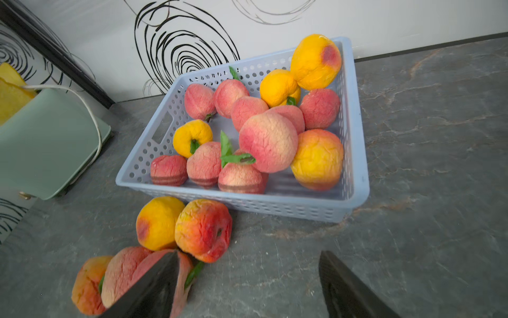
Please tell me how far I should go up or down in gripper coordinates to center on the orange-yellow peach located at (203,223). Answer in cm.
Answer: Down: 6.7 centimetres
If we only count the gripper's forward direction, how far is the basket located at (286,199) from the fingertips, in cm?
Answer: 7.5 centimetres
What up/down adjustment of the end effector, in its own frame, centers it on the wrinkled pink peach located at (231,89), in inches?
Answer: Up: 1.8 inches
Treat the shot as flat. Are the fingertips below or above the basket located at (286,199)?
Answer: Below
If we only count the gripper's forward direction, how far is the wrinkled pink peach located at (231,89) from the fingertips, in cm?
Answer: 28.5 centimetres
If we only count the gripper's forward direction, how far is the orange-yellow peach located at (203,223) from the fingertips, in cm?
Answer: 9.0 centimetres
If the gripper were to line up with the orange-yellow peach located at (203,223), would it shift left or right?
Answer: Left
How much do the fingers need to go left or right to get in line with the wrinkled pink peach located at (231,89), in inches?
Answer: Left: 1.3 inches
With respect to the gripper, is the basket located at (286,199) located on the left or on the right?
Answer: Right
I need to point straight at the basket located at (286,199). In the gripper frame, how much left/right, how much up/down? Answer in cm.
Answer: Right: 3.6 centimetres / down: 2.3 centimetres
